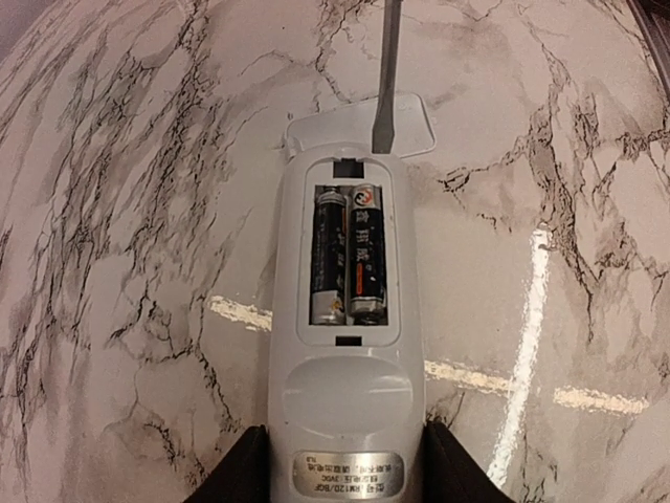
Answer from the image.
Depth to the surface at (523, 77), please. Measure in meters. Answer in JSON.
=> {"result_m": 0.144}
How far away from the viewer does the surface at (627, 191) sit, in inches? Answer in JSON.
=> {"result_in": 4.7}
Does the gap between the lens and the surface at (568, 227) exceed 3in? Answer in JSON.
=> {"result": true}
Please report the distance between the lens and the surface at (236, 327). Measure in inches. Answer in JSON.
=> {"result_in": 4.9}
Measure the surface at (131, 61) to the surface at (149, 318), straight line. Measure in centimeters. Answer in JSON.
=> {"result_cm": 18.6}
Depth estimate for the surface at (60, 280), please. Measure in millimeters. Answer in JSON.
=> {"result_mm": 142}
